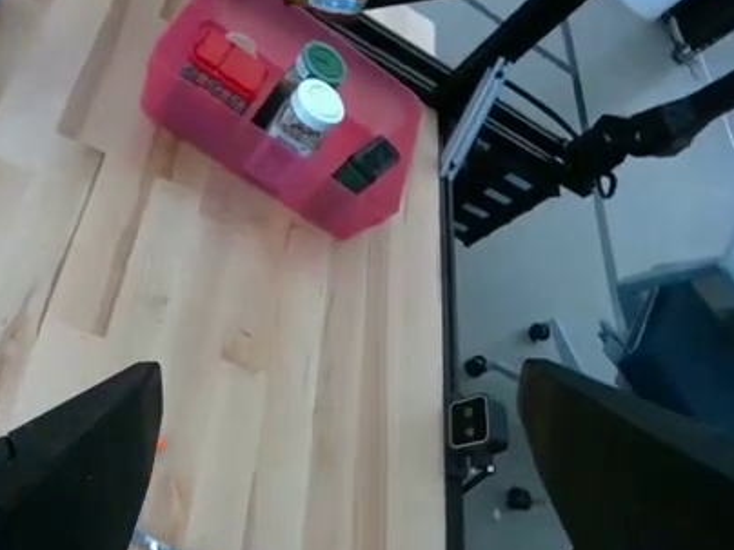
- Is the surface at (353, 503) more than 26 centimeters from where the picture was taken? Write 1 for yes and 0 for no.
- 1
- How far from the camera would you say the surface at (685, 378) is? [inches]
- 60.2 inches.
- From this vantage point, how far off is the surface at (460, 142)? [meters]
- 0.747 meters.
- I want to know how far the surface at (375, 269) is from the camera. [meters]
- 0.596 meters.
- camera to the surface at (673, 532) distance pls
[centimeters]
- 7.5 centimeters.
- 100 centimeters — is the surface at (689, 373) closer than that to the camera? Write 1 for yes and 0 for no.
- 0
